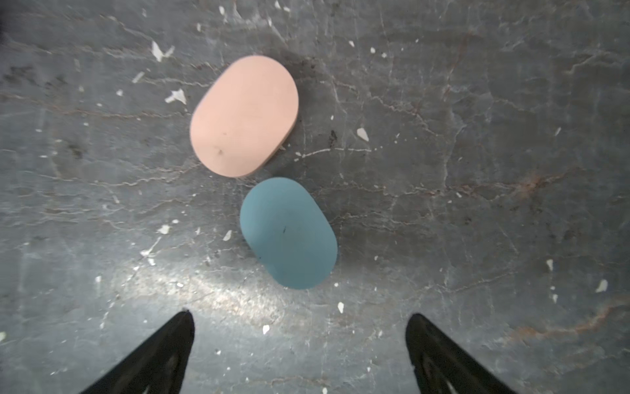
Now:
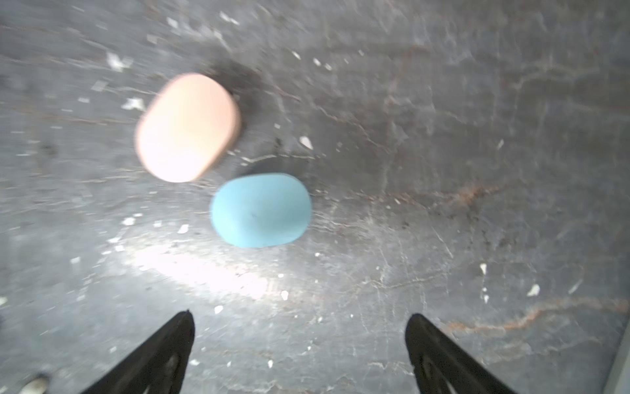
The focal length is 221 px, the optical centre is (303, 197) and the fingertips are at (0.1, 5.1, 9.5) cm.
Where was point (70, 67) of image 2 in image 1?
[105, 58]
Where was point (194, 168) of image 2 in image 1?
[255, 160]
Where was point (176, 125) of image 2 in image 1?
[235, 111]
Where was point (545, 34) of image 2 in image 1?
[592, 22]
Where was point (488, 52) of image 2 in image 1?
[540, 39]
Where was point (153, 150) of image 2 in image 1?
[205, 141]
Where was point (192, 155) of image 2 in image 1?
[252, 144]
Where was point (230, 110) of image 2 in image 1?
[296, 94]
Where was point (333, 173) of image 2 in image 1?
[391, 167]
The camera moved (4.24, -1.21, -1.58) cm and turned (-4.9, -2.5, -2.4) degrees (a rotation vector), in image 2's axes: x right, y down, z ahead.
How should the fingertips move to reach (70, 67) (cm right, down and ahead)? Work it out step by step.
Match in image 1: (105, 58)
Lens distortion: small
With the camera's turn undone = (105, 58) rotated by (4.9, 2.5, 2.4) degrees = (117, 28)
Disparity in x = 117 - 70 = 47 px
Pixels from centre = 117 - 303 = -186 px
Depth = (focal length * move right - pixels from centre * move ahead) / disparity = (221 * 4.24 - (-186) * (-1.58)) / 47 = (937.04 - 293.88) / 47 = 643.16 / 47 = 13.7 cm
Right of the camera ≈ -14.5 cm
Down from the camera ≈ -7.6 cm
From the fingertips = (right, down, depth) - fingertips = (-14.5, -7.6, 13.7) - (0.1, 5.1, 9.5) = (-14.6, -12.7, 4.2) cm
Between the fingers? no
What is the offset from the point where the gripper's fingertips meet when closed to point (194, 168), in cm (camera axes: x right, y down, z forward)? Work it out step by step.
Match in image 1: (255, 160)
Lens distortion: small
With the camera's turn undone = (255, 160) rotated by (4.9, 2.5, 2.4) degrees = (266, 139)
Disparity in x = 266 - 194 = 72 px
Pixels from centre = 266 - 303 = -37 px
Depth = (focal length * move right - pixels from centre * move ahead) / disparity = (221 * 4.24 - (-37) * (-1.58)) / 72 = (937.04 - 58.46) / 72 = 878.58 / 72 = 12.2 cm
Right of the camera = (x - centre x) * depth / focal length = (194 - 303) * 12.2 / 221 = -6.0 cm
Down from the camera = (y - centre y) * depth / focal length = (168 - 197) * 12.2 / 221 = -1.6 cm
From the fingertips = (right, down, depth) - fingertips = (-6.0, -1.6, 12.2) - (0.1, 5.1, 9.5) = (-6.1, -6.7, 2.7) cm
Between the fingers? no
